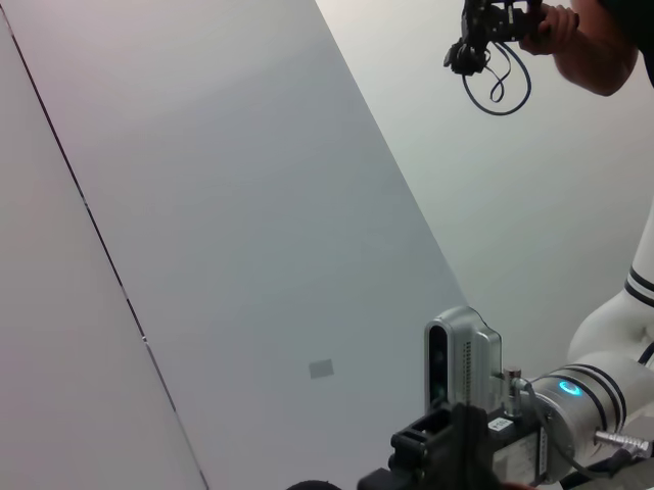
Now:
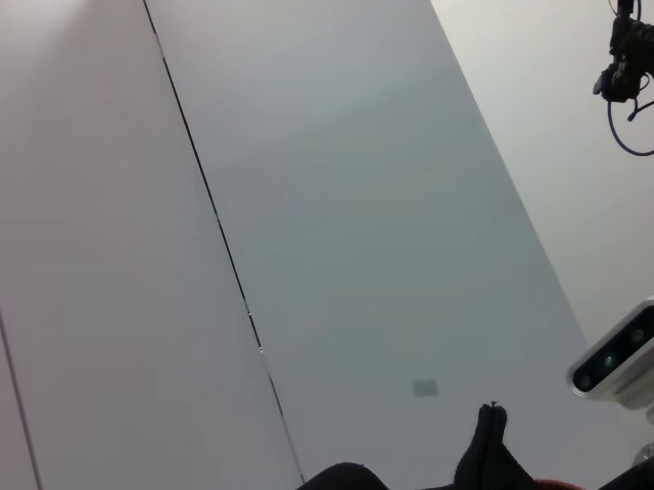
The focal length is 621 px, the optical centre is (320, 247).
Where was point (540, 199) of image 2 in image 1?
[416, 169]
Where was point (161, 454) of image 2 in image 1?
[42, 477]
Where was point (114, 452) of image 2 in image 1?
out of view
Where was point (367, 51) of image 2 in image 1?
[238, 24]
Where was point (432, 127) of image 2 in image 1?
[311, 103]
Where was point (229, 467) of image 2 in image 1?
[120, 477]
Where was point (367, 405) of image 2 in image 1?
[264, 392]
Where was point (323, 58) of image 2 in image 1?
[191, 32]
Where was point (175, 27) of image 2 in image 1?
out of view
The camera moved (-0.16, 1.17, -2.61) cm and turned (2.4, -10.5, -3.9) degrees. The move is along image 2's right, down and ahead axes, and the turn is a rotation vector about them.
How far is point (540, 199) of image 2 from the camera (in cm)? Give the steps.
Same point in image 1: (416, 169)
Lens distortion: small
Corrected for the turn = (416, 169) rotated by (-2.4, 10.5, 3.9) degrees = (541, 203)
Disparity in y = 203 - 199 = 4 px, too small to triangulate
Depth by eye: about 172.5 cm
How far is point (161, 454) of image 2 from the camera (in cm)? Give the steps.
Same point in image 1: (42, 477)
Lens distortion: small
Corrected for the turn = (42, 477) rotated by (-2.4, 10.5, 3.9) degrees = (152, 476)
Disparity in y = 476 - 454 = 22 px
Pixels from centre = 476 - 247 = 229 px
Depth = (focal length * move down - pixels from centre * move ahead) / disparity = (621 * 1.17 - 229 * (-2.61)) / 22 = (726.57 - (-597.69)) / 22 = 1324.26 / 22 = 60.2 cm
